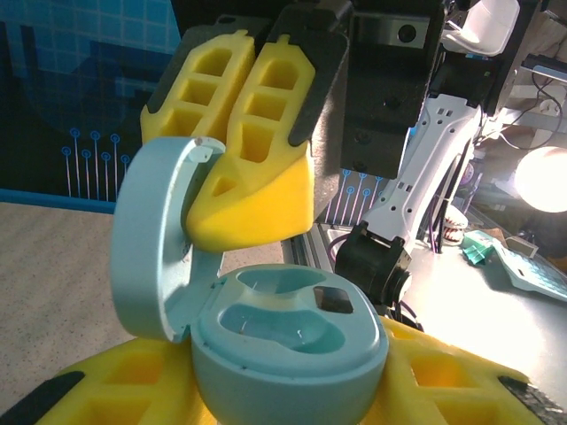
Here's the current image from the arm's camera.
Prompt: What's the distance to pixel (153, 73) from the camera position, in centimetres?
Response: 61.6 centimetres

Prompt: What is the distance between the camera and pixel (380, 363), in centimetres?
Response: 6.2 centimetres

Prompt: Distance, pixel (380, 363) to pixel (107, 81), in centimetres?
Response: 69.8 centimetres

